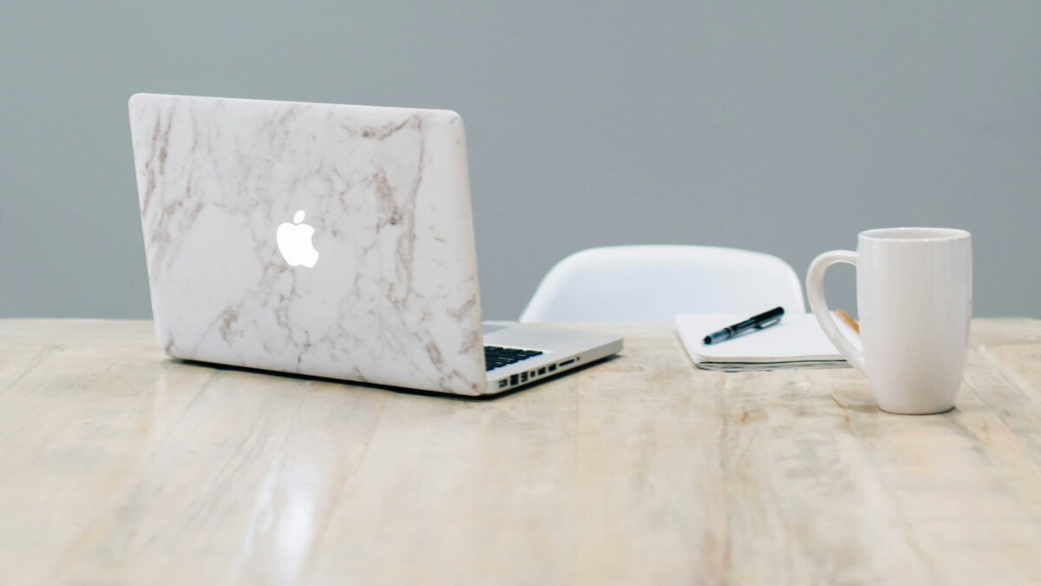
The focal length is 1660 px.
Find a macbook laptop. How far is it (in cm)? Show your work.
Pixel: (324, 248)
Endpoints: (134, 152), (604, 357)
Size in pixels = sqrt((604 - 134)^2 + (357 - 152)^2) = 513 px
Real size: about 47.9 cm
Distance = focal length * real size / size in pixels = 1660 * 47.9 / 513 = 155.0 cm
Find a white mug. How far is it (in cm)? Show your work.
Pixel: (906, 314)
Endpoints: (893, 228), (918, 414)
Size in pixels = sqrt((918 - 893)^2 + (414 - 228)^2) = 188 px
Real size: about 16.0 cm
Distance = focal length * real size / size in pixels = 1660 * 16.0 / 188 = 141.3 cm
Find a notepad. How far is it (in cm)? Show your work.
Pixel: (761, 344)
Endpoints: (680, 338), (859, 346)
Size in pixels = sqrt((859 - 680)^2 + (346 - 338)^2) = 179 px
Real size: about 17.9 cm
Distance = focal length * real size / size in pixels = 1660 * 17.9 / 179 = 166.0 cm
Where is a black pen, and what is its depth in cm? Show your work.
Pixel: (746, 325)
Endpoints: (703, 341), (782, 312)
Size in pixels = sqrt((782 - 703)^2 + (341 - 312)^2) = 84 px
Real size: about 8.9 cm
Distance = focal length * real size / size in pixels = 1660 * 8.9 / 84 = 175.9 cm
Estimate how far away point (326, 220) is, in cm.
152.9
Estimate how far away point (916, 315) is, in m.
1.405
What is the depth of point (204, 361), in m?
1.659
